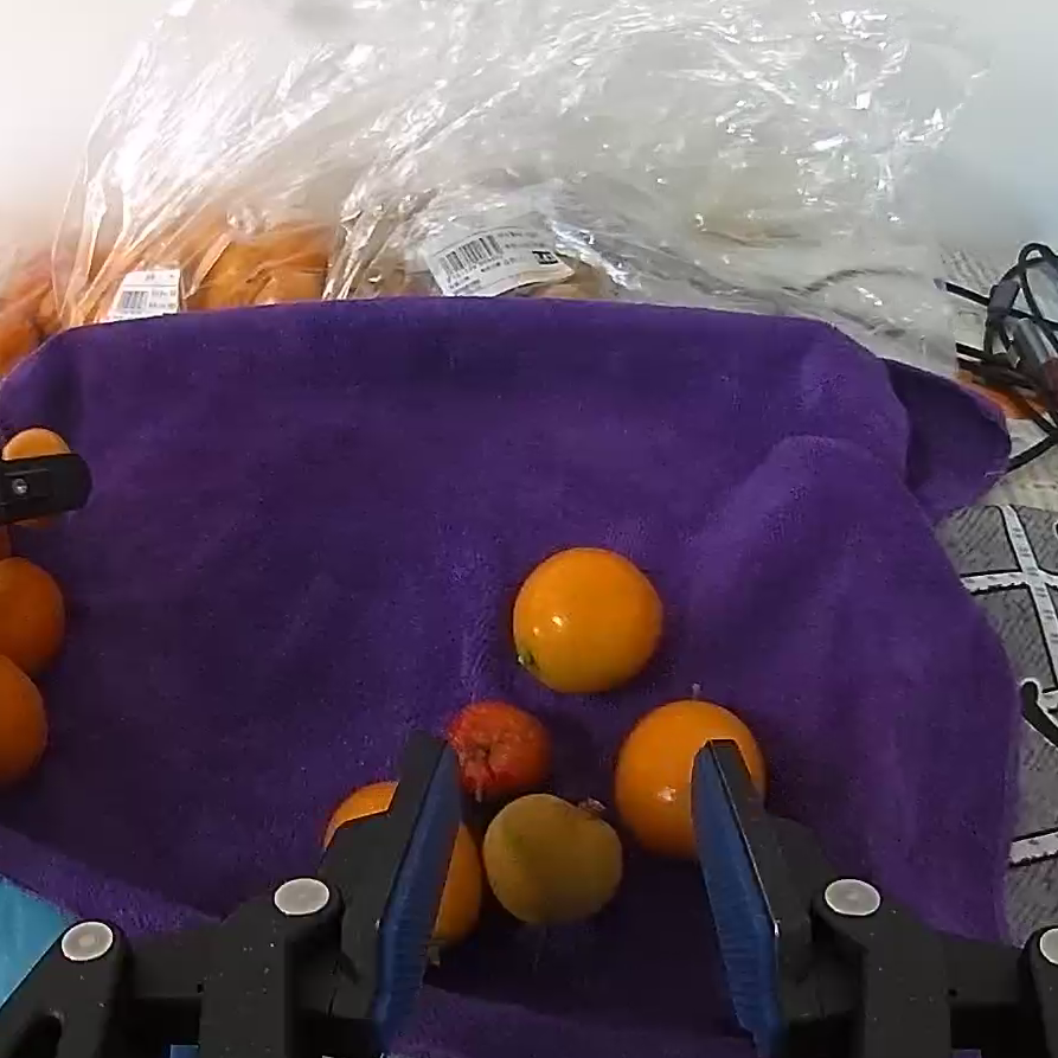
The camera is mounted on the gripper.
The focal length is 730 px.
To group a napkin with the purple towel @ (314, 523), which side of the photo, left or right, should it be placed on? left
To push the purple towel @ (314, 523) off the nearer of the photo's left and right edges, which side of it do I poke, left or right? right
